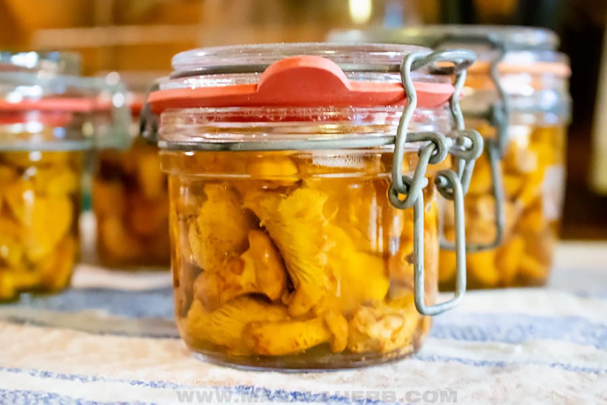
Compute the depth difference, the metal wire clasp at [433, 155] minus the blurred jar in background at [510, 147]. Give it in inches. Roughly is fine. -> about -4 inches
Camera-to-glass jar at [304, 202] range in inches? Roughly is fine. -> about 12 inches
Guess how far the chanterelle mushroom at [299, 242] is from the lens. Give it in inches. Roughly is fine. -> about 12 inches
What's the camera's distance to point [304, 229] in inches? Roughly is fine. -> about 12 inches
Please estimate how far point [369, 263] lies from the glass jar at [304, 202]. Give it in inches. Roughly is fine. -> about 1 inch
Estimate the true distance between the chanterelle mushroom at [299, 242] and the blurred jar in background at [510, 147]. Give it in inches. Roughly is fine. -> about 6 inches
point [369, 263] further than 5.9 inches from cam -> yep
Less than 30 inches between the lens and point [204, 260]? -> yep
